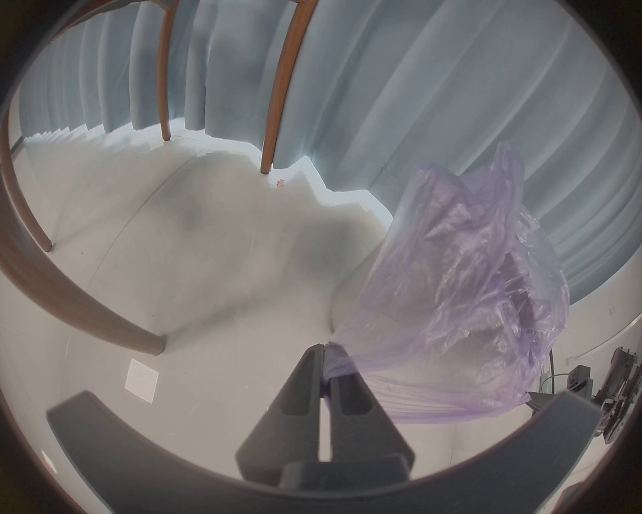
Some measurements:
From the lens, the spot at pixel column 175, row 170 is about 31.1cm away.
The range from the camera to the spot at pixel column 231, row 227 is 30.5cm.
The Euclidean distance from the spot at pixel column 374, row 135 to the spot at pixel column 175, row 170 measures 46.4cm.
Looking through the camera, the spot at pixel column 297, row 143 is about 36.8cm away.
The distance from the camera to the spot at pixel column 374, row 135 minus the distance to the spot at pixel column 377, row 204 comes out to -18.1cm.
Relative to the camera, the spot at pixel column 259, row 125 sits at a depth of 37.0cm.
